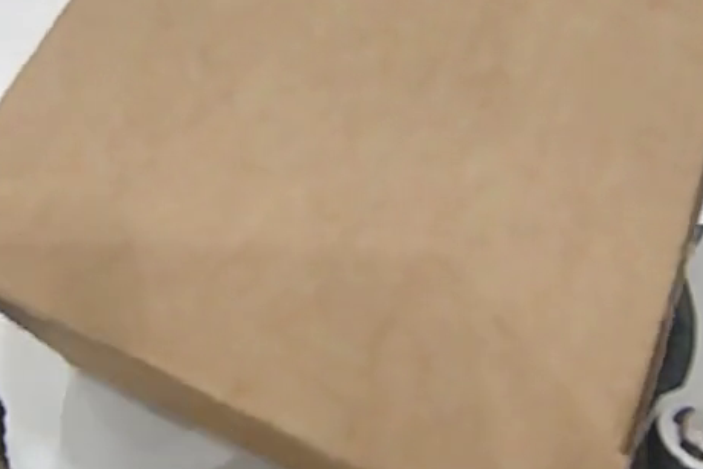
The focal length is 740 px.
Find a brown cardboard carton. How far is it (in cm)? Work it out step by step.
Location: (349, 167)
Endpoints: (32, 57), (688, 242)
Size in the image = sqrt((688 - 32)**2 + (242 - 57)**2) = 682 px
Actual size ~ 8.2 cm
Depth = focal length * actual size / size in the image = 740 * 8.2 / 682 = 8.9 cm
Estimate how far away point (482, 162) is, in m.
0.088
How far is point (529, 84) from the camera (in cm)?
9.2
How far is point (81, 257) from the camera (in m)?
0.079
